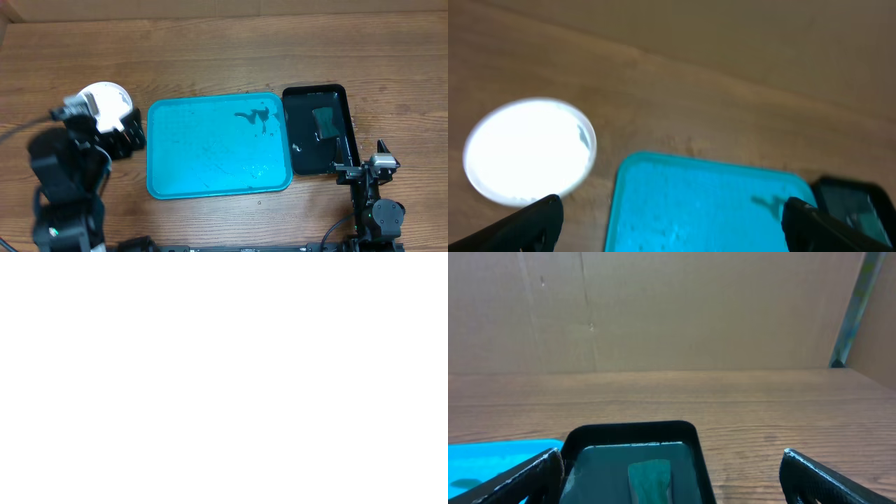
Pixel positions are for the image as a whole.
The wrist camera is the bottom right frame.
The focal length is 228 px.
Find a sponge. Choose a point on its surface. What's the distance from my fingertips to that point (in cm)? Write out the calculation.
Where the fingertips would meet: pixel (669, 460), depth ≈ 9.5 cm
Sponge: pixel (651, 479), depth ≈ 27.0 cm
Ahead = object depth - fingertip depth = 27.0 - 9.5 = 17.5 cm
Right of the fingertips ≈ -2.2 cm
Down from the fingertips ≈ 8.8 cm
Straight-line distance = √(ahead² + right² + down²) = √(17.5² + (-2.2)² + 8.8²) = 19.7 cm
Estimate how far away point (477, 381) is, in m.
0.579
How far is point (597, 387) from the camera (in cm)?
55.1
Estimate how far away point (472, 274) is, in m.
0.521
